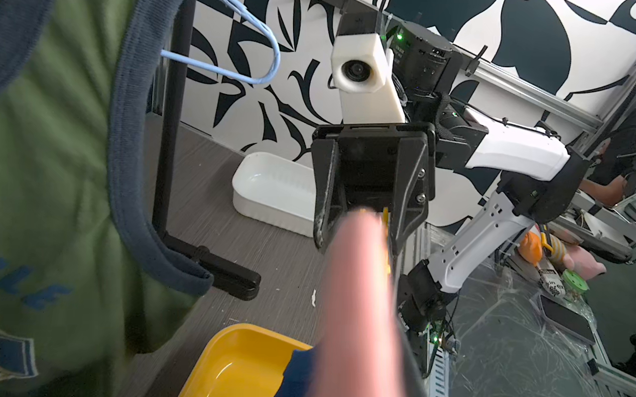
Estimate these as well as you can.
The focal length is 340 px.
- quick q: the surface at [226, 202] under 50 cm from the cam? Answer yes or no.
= No.
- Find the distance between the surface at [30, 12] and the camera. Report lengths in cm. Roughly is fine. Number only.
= 17
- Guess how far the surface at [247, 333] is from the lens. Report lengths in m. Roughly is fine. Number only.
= 0.56
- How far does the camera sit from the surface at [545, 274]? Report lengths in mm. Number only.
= 899
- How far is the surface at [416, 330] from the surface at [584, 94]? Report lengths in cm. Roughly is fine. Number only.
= 59
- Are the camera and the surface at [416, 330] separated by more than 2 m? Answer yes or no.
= No.
